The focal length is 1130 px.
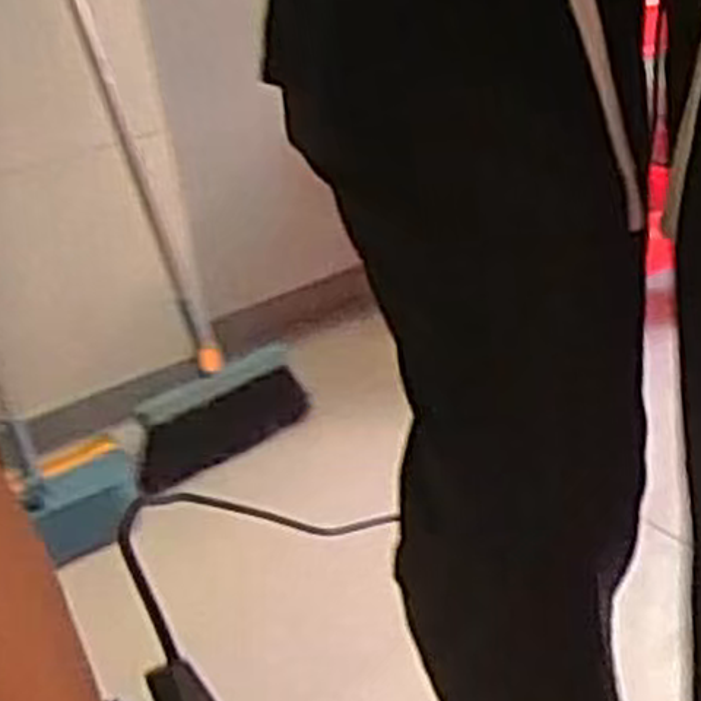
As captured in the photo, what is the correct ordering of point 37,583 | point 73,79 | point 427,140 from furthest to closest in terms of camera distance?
point 73,79
point 427,140
point 37,583

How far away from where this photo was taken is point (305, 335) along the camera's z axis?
1.613m

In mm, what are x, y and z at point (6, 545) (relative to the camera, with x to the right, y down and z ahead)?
(-111, 64, 375)

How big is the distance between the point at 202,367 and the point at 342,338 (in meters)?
0.227

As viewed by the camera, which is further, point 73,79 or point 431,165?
point 73,79

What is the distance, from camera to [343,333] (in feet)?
5.374

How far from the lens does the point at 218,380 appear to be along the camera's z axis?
4.994 ft

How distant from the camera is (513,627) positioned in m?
0.533

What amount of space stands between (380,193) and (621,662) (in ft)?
0.878

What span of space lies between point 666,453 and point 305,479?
1.051m

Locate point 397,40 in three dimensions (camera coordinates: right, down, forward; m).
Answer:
(0.023, -0.145, 0.534)

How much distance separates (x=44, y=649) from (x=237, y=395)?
1.161 m

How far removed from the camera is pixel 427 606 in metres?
0.569

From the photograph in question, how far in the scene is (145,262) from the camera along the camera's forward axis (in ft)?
4.813

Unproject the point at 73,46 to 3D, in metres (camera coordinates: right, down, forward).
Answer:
(-0.323, -0.358, 1.372)

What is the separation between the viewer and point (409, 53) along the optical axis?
1.757 feet

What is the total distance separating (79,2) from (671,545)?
1.077 m

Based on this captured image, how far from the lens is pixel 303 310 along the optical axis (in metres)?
1.626

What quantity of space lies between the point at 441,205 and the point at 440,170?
1.7 cm

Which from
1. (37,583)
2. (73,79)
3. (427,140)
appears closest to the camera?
(37,583)

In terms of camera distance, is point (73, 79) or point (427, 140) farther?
point (73, 79)

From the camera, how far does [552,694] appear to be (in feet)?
1.760
